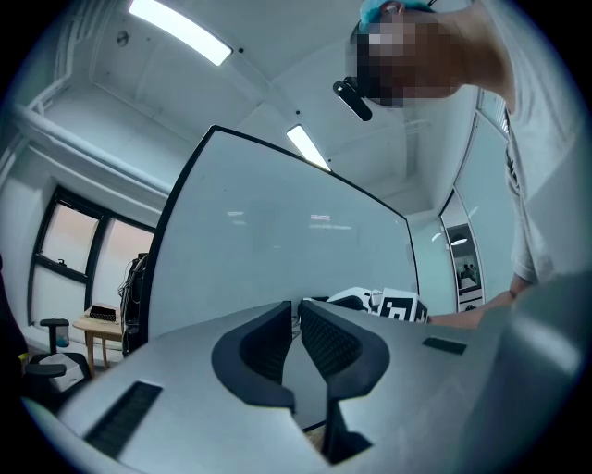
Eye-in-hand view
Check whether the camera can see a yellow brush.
No.

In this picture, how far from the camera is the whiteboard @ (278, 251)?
0.334m.

